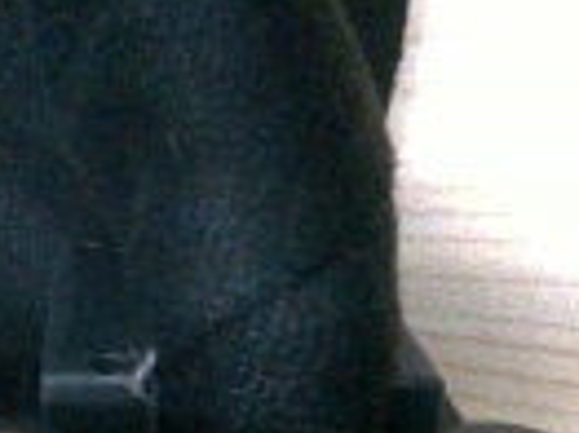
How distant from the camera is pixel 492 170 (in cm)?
14.0

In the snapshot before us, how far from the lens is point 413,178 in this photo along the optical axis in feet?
0.462

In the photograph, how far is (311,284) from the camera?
0.075 m

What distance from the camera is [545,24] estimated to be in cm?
14.3

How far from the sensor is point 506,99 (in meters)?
0.142

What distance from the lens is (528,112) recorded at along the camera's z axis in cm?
14.1

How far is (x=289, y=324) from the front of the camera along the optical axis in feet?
0.244

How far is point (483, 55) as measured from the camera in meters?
0.143

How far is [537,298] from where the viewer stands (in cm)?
13.6
